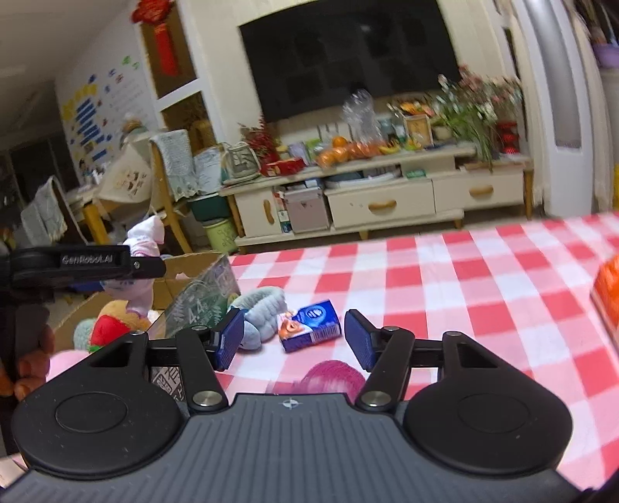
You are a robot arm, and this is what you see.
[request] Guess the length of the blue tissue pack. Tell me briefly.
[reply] About 6 cm, I think.
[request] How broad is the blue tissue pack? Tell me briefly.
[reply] 4 cm
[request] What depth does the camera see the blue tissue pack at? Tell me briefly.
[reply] Around 30 cm.
